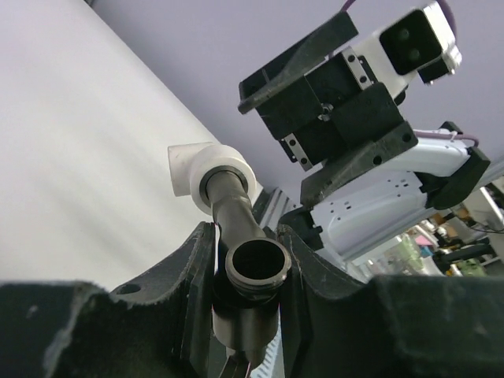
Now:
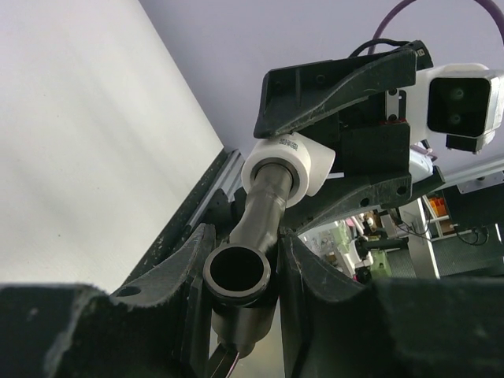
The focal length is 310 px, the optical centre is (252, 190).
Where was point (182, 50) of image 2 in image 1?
[207, 112]
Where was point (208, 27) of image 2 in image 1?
[225, 87]
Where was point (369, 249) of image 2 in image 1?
[451, 262]
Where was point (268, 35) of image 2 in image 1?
hidden
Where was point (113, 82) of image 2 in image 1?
[151, 152]
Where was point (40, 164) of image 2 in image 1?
[98, 231]
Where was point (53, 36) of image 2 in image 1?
[98, 127]
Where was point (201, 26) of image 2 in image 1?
[218, 87]
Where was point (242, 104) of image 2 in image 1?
[271, 144]
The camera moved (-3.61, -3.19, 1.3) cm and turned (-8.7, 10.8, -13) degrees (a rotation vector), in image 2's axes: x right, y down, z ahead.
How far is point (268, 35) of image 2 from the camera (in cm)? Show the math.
Match in image 1: hidden, so can't triangulate
Estimated depth: about 71.6 cm
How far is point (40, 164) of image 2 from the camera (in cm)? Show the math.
Match in image 1: (98, 231)
Lens distortion: small
Corrected for the turn = (98, 231) rotated by (8.7, -10.8, 13) degrees = (16, 139)
Parallax in y = 139 - 164 = -25 px
Pixels from centre = 139 - 190 = -51 px
Depth = (focal length * move down - pixels from centre * move ahead) / parallax = (310 * (-3.19) - (-51) * 1.3) / (-25) = (-988.9 - (-66.3)) / (-25) = -922.6 / (-25) = 36.9 cm
